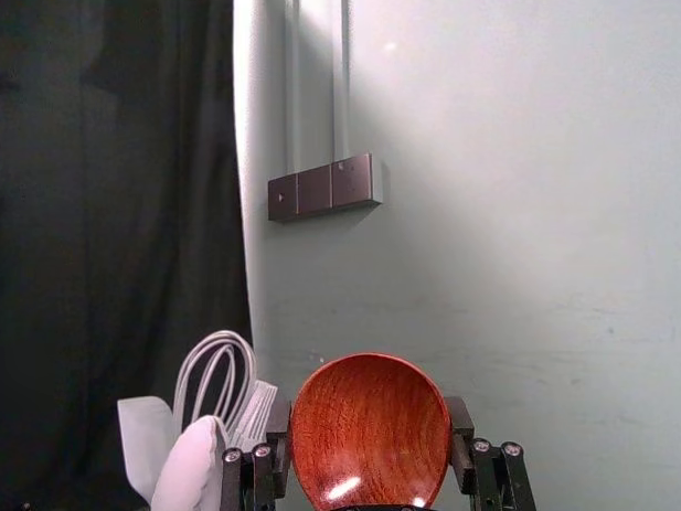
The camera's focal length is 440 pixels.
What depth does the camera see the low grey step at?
I can't tell, because I don't see any low grey step.
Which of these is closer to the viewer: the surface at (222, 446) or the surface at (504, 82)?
The surface at (222, 446)
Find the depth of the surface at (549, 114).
64.2 centimetres
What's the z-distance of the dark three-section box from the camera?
84.2 centimetres
